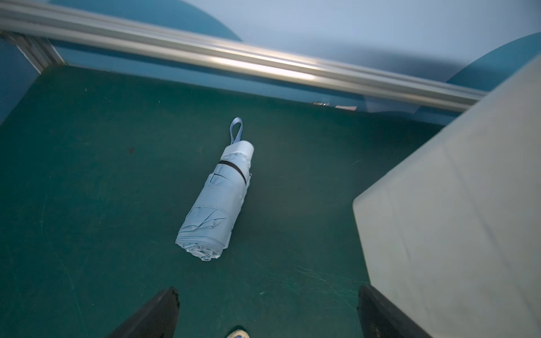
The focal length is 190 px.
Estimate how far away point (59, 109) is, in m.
0.300
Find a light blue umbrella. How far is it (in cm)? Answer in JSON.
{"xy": [203, 237], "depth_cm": 20.3}
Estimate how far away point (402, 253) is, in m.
0.211
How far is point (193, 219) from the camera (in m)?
0.218
